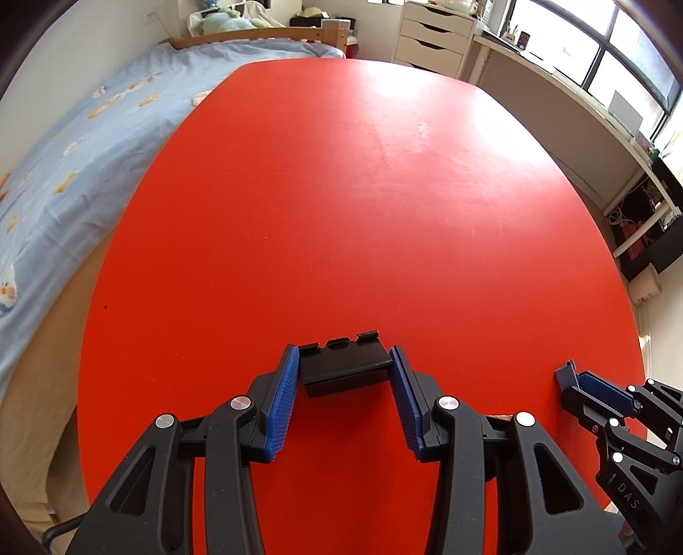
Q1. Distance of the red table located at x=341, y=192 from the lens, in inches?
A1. 7 inches

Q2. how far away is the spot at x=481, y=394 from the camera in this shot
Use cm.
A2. 12 centimeters

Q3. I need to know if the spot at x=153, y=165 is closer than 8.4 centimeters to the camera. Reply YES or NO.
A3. NO

